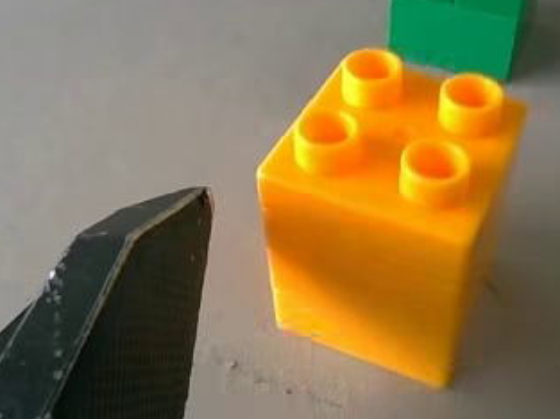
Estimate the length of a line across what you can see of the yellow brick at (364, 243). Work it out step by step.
Real size ≈ 4.8 cm
Opposite edges: (329, 345), (423, 75)
Size in the image = √((423 - 329)² + (345 - 75)²) = 286 px
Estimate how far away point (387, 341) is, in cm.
11.3
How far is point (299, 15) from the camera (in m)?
0.198
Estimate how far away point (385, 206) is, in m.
0.096
